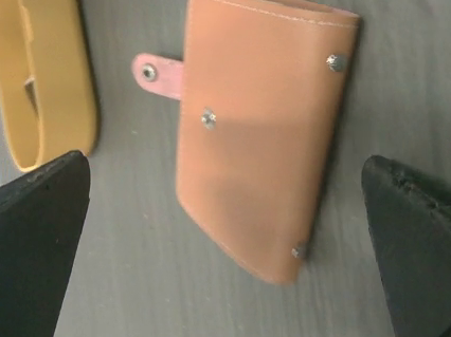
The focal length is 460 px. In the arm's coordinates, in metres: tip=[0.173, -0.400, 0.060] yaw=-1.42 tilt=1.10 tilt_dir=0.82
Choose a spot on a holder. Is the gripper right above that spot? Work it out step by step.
Holder: at (260, 132)
Where the gripper would land: (274, 154)
Gap right in the image ~ -0.006 m
Gap up in the image ~ 0.007 m
Image right, in the arm's axes = (cos(yaw), sin(yaw)) = (cos(-1.42), sin(-1.42)) = (0.150, -0.989)
Image up, in the arm's axes = (-sin(yaw), cos(yaw)) = (0.989, 0.150)
Move = gap right * image right + gap up * image up = -0.006 * (0.150, -0.989) + 0.007 * (0.989, 0.150) = (0.006, 0.007) m
Target = tip + move = (0.173, -0.400) + (0.006, 0.007) = (0.179, -0.393) m
Distance to move = sqrt(0.006**2 + 0.007**2) = 0.009 m
Lined up (within 0.02 m)? 0.009 < 0.02, so yes
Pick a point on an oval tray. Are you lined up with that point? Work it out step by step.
Oval tray: at (68, 32)
Where the gripper would land: (274, 154)
Gap right in the image ~ -0.205 m
Gap up in the image ~ 0.053 m
Image right, in the arm's axes = (cos(yaw), sin(yaw)) = (cos(-1.42), sin(-1.42)) = (0.150, -0.989)
Image up, in the arm's axes = (-sin(yaw), cos(yaw)) = (0.989, 0.150)
Move = gap right * image right + gap up * image up = -0.205 * (0.150, -0.989) + 0.053 * (0.989, 0.150) = (0.022, 0.211) m
Target = tip + move = (0.173, -0.400) + (0.022, 0.211) = (0.195, -0.189) m
Distance to move = sqrt(0.022**2 + 0.211**2) = 0.212 m
Lined up (within 0.02 m)? 0.212 >= 0.02, so no
